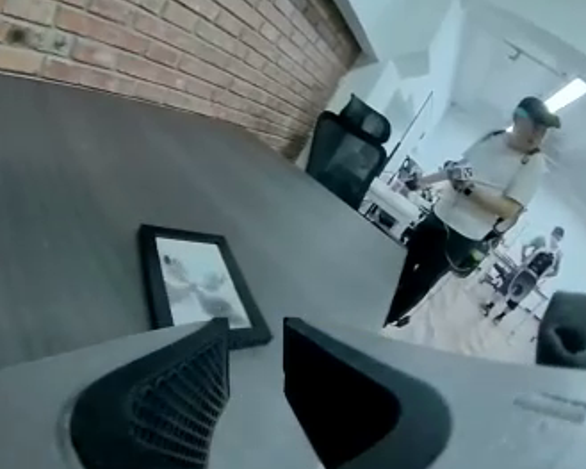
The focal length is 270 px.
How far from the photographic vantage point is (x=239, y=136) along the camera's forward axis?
0.914m

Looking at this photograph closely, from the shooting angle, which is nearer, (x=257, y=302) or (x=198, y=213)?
(x=257, y=302)

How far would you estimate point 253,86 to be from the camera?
0.963 meters

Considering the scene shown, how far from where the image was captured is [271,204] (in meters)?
0.587

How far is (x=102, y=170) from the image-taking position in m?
0.332

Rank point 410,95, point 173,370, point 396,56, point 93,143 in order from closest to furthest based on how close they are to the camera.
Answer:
point 173,370 < point 93,143 < point 396,56 < point 410,95

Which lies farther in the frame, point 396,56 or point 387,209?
point 387,209

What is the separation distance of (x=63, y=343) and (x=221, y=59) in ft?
2.971

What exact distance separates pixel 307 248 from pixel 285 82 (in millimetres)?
920

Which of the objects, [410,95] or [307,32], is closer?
[307,32]

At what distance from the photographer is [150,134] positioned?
0.517 metres

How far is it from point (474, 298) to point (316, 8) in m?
4.620

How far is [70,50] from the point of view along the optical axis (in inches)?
16.07

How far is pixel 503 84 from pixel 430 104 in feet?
6.613

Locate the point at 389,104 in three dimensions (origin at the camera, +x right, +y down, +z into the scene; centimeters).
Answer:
(72.5, -93.3, 178.3)

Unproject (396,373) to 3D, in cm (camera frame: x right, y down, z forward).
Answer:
(2.9, 4.0, 7.3)

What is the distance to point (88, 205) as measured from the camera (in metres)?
0.271

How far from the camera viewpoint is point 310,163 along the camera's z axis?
1321mm

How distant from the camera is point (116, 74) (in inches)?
21.22

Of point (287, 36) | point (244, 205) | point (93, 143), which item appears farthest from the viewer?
point (287, 36)

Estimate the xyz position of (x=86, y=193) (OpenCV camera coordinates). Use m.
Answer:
(-0.261, -0.044, 0.282)

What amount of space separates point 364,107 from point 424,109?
4.979 ft

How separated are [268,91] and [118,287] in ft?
3.494
